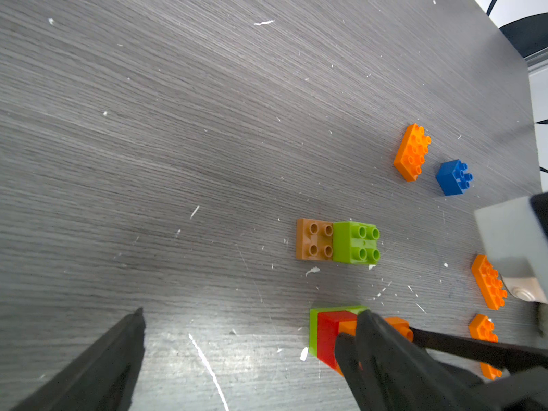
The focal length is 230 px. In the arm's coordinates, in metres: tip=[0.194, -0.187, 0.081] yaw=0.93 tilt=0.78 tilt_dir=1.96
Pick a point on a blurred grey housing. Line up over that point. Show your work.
Blurred grey housing: pixel (516, 241)
Where the gripper would land: (199, 295)
Error right in the picture ≈ 0.100 m
Error up in the picture ≈ 0.033 m
Picture right, in the arm's axes = (cos(yaw), sin(yaw)) = (cos(0.93), sin(0.93)) = (0.598, 0.802)
Picture up, in the arm's axes = (-sin(yaw), cos(yaw)) = (-0.802, 0.598)
Move = error right * picture right + error up * picture up = 0.100 * (0.598, 0.802) + 0.033 * (-0.802, 0.598) = (0.033, 0.100) m
Goal = tip + move = (0.194, -0.187) + (0.033, 0.100) = (0.227, -0.087) m
Distance to move = sqrt(0.033^2 + 0.100^2) = 0.105 m
Already lined up (within 0.02 m)? 0.105 >= 0.02, so no
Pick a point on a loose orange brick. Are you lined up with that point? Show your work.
Loose orange brick: pixel (486, 281)
Where the gripper would land: (199, 295)
Error right in the picture ≈ 0.393 m
Error up in the picture ≈ -0.016 m, after correcting for the viewing angle (in raw pixels, the point is above the landing spot)
Picture right, in the arm's axes = (cos(yaw), sin(yaw)) = (cos(0.93), sin(0.93)) = (0.598, 0.802)
Picture up, in the arm's axes = (-sin(yaw), cos(yaw)) = (-0.802, 0.598)
Move = error right * picture right + error up * picture up = 0.393 * (0.598, 0.802) + (-0.016) * (-0.802, 0.598) = (0.248, 0.306) m
Goal = tip + move = (0.194, -0.187) + (0.248, 0.306) = (0.442, 0.119) m
Distance to move = sqrt(0.248^2 + 0.306^2) = 0.394 m
Lined up (within 0.02 m)? 0.394 >= 0.02, so no
